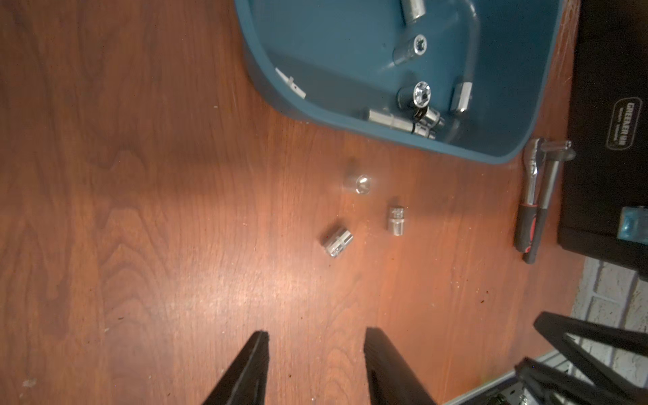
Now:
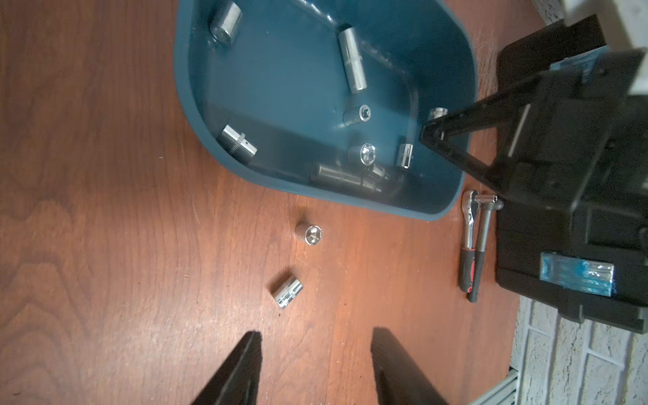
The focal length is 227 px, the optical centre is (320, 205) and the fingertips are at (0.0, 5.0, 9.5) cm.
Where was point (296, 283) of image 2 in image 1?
[346, 234]
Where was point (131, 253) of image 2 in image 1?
[197, 202]
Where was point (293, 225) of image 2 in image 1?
[341, 177]
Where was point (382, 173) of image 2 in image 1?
[436, 118]
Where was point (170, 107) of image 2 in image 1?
[220, 53]
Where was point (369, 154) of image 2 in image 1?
[422, 95]
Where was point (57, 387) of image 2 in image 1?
[149, 316]
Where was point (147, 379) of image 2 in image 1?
[218, 315]
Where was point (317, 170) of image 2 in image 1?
[367, 115]
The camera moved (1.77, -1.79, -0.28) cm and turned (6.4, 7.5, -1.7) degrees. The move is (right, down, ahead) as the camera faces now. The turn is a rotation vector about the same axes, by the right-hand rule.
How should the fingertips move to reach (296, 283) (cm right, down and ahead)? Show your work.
In image 1: (346, 234)
Lens distortion: small, but non-square pixels can throw off triangulation
Depth ≈ 19.9 cm
Right of the camera ≈ -2.1 cm
Down from the camera ≈ 6.4 cm
Offset = (right, down, depth) − fingertips = (-2.1, 6.4, 19.9) − (0.0, 5.0, 9.5) = (-2.1, 1.4, 10.4) cm
Between the fingers? no
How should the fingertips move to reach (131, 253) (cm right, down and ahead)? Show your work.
In image 1: (197, 202)
Lens distortion: small, but non-square pixels can throw off triangulation
Depth ≈ 15.0 cm
Right of the camera ≈ -12.5 cm
Down from the camera ≈ 3.0 cm
Offset = (right, down, depth) − fingertips = (-12.5, 3.0, 15.0) − (0.0, 5.0, 9.5) = (-12.5, -2.0, 5.5) cm
Between the fingers? no
